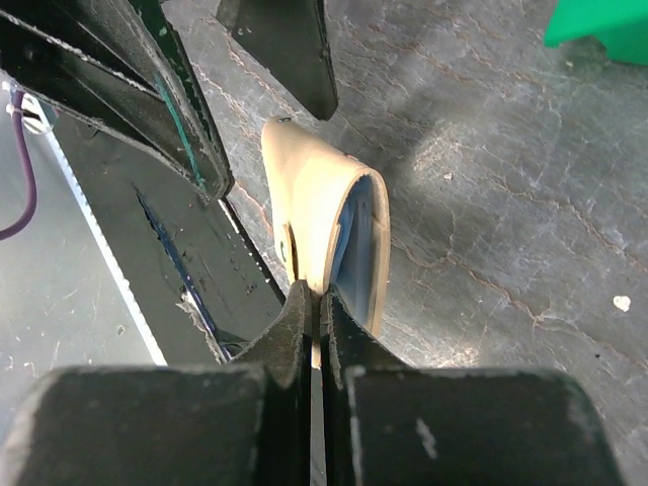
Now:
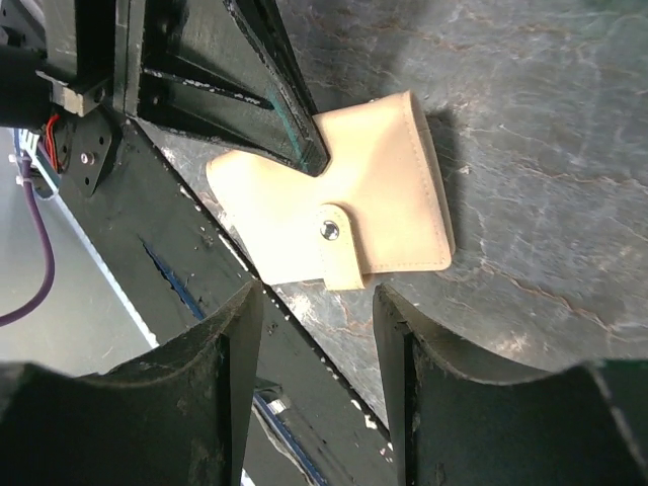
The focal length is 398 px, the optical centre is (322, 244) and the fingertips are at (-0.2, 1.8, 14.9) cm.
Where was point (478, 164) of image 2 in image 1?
[460, 173]
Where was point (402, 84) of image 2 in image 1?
[411, 97]
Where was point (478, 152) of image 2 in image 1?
[462, 164]
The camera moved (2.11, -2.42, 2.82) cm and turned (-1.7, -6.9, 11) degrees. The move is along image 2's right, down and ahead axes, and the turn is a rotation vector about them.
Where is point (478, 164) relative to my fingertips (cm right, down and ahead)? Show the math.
In image 1: (460, 173)
Lens distortion: small
Without the rotation = (460, 173) rotated by (1.7, 6.9, -11) degrees = (499, 126)
Shift in y = 126 - 164 = -38 px
Pixels from centre = 126 - 244 = -118 px
Depth = (focal length * move down - pixels from centre * move ahead) / shift = (398 * (-2.42) - (-118) * 2.82) / (-38) = (-963.16 - (-332.76)) / (-38) = -630.4 / (-38) = 16.6 cm
Right of the camera = (x - centre x) * depth / focal length = (478 - 322) * 16.6 / 398 = 6.5 cm
Down from the camera = (y - centre y) * depth / focal length = (164 - 244) * 16.6 / 398 = -3.3 cm
Offset = (right, down, depth) - fingertips = (6.5, -3.3, 16.6) - (-0.2, 1.8, 14.9) = (6.7, -5.1, 1.7) cm
If I closed now, would that point be between the fingertips? no
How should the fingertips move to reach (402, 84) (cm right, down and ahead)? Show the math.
In image 1: (411, 97)
Lens distortion: small
Without the rotation = (411, 97) rotated by (1.7, 6.9, -11) degrees = (431, 59)
Shift in x = 431 - 402 = 29 px
Pixels from centre = 431 - 322 = 109 px
Depth = (focal length * move right - pixels from centre * move ahead) / shift = (398 * 2.11 - 109 * 2.82) / 29 = (839.78 - 307.38) / 29 = 532.4 / 29 = 18.4 cm
Right of the camera = (x - centre x) * depth / focal length = (402 - 322) * 18.4 / 398 = 3.7 cm
Down from the camera = (y - centre y) * depth / focal length = (84 - 244) * 18.4 / 398 = -7.4 cm
Offset = (right, down, depth) - fingertips = (3.7, -7.4, 18.4) - (-0.2, 1.8, 14.9) = (3.9, -9.2, 3.5) cm
If I closed now, would that point be between the fingertips? no
